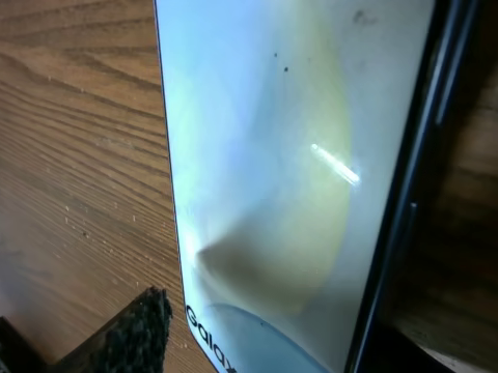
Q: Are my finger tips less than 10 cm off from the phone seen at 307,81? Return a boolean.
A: True
